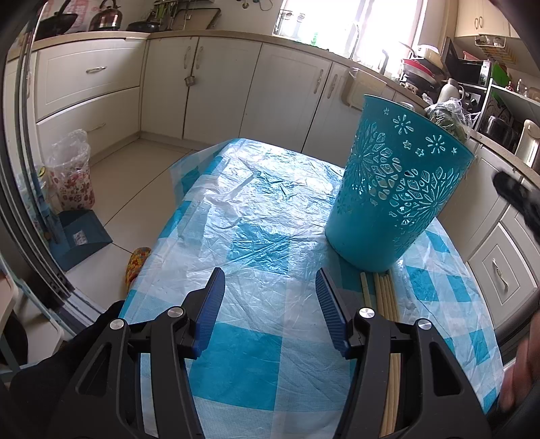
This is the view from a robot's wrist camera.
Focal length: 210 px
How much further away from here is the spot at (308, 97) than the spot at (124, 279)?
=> The spot at (308, 97) is 415mm farther back.
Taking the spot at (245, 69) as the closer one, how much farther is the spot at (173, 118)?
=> The spot at (173, 118) sits 208mm further back.
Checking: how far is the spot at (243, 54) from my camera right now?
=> It's roughly 819mm from the lens.
